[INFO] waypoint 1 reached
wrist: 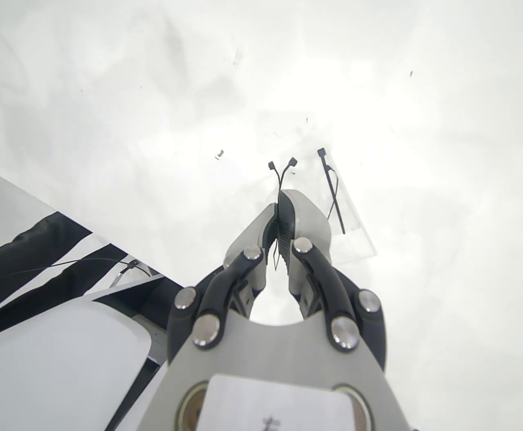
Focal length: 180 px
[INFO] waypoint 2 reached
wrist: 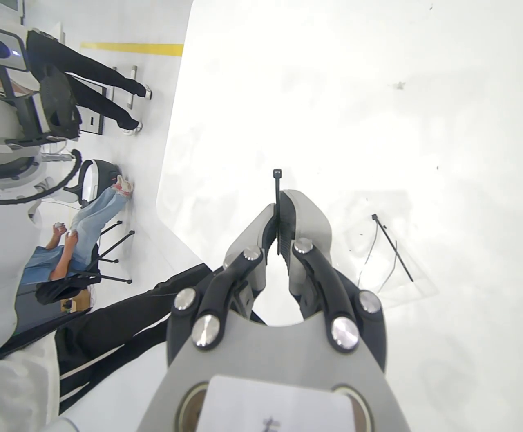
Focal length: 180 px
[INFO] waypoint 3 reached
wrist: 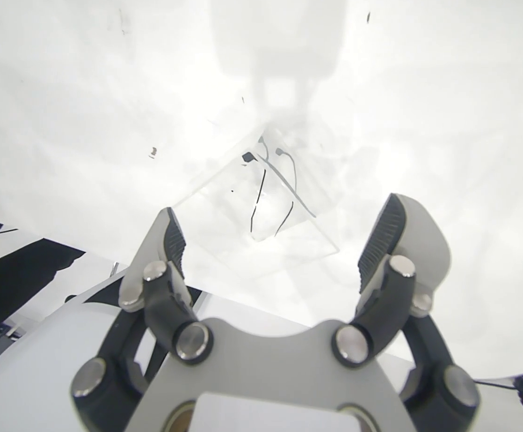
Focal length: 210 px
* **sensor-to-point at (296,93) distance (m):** 0.12
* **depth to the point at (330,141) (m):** 0.13
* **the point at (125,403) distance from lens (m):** 0.07
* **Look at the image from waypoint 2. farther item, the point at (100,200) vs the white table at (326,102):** point at (100,200)
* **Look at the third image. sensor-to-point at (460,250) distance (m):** 0.17
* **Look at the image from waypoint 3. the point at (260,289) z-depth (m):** 0.28
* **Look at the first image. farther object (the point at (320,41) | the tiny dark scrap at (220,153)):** tiny dark scrap at (220,153)
